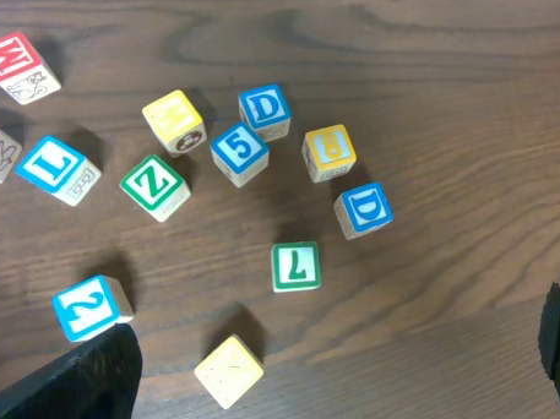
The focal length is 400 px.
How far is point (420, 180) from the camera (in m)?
0.333
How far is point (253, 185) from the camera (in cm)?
30.3
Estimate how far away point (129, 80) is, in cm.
30.6
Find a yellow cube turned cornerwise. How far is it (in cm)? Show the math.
Pixel: (228, 373)
Endpoints: (208, 390), (250, 353)
Span in pixels = √((250 - 208)² + (390 - 353)²) = 56 px
Real span ≈ 3.2 cm
Depth = focal length × real span / span in pixels = 400 × 3.2 / 56 = 22.9 cm
